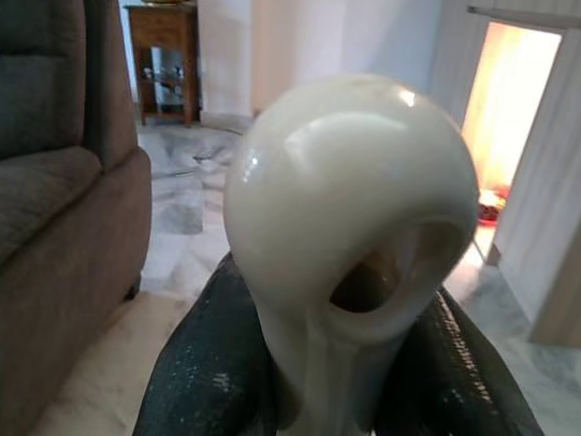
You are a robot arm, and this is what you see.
1. What is the depth value of the surface at (67,433)?
A: 114 inches B: 65 inches C: 37 inches D: 201 inches
C
2. Give the 3D distance separating the surface at (67,433) and the surface at (568,249).
A: 81 inches B: 32 inches C: 51 inches
C
3. How far is the surface at (31,72) from where the picture was taken?
A: 68 inches B: 143 inches C: 301 inches D: 33 inches
D
4. what is distance of the surface at (577,62) to the camera
A: 28 inches B: 83 inches C: 48 inches D: 16 inches
C
5. what is distance of the surface at (52,252) to the camera
A: 226 inches B: 32 inches C: 61 inches D: 118 inches
B
6. Could you tell me how far apart the surface at (52,252) and the surface at (31,72) really are?
A: 24 inches B: 75 inches C: 14 inches D: 43 inches
C
